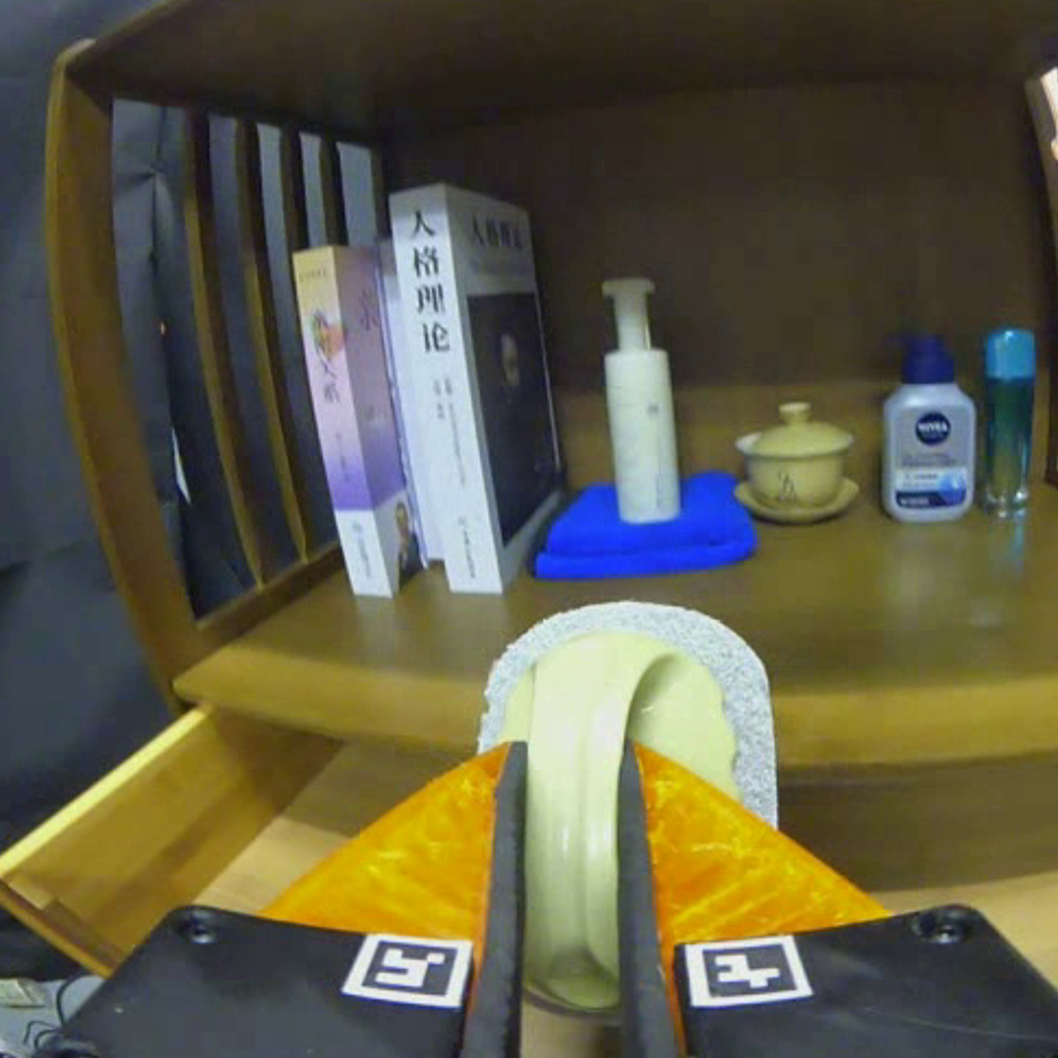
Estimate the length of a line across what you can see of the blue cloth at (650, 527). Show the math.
True size ≈ 12.3 cm
Endpoints: (547, 539), (749, 516)
Apparent size = √((749 − 547)² + (539 − 516)²) = 203 px
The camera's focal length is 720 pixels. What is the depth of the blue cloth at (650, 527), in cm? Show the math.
Depth = focal length × true size ÷ apparent size = 720 × 12.3 ÷ 203 = 43.6 cm
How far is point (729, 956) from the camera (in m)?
0.062
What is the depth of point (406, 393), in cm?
43.2
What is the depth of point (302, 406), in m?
0.446
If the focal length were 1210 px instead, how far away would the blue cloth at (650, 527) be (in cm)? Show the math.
Depth = focal length × true size ÷ apparent size = 1210 × 12.3 ÷ 203 = 73.3 cm
